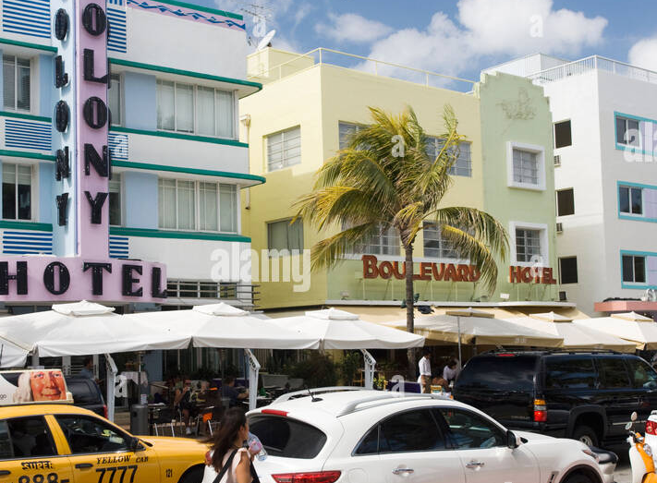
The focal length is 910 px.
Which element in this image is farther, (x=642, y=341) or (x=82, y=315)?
(x=642, y=341)

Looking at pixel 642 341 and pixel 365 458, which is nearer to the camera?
pixel 365 458

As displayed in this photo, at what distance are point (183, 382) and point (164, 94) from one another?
8.89 meters

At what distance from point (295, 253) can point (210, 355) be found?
4.76m

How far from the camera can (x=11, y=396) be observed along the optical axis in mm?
9804

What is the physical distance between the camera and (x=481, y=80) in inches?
1362

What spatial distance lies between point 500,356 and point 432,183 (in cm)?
851

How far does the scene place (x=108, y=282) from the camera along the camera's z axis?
74.6 ft

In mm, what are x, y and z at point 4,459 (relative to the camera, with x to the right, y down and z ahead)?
(-3149, 2113, 8529)

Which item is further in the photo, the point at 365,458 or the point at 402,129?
the point at 402,129

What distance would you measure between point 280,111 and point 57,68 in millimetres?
9008

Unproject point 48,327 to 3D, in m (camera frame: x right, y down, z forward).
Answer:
(-5.32, 1.62, 16.92)

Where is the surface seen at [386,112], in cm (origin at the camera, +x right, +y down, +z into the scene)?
(190, -427, 3095)

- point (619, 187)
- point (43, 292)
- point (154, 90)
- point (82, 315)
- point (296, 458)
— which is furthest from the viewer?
point (619, 187)

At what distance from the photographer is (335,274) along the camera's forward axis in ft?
93.4

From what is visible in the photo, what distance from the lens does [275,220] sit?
3039 cm

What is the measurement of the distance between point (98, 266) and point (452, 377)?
1093cm

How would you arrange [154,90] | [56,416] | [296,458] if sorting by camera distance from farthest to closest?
1. [154,90]
2. [56,416]
3. [296,458]

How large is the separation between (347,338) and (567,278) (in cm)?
2298

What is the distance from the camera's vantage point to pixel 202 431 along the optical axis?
19.0m

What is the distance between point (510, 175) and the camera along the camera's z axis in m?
34.9

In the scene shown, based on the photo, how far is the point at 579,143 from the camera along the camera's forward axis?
1579 inches

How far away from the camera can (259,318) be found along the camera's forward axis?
19.4 m
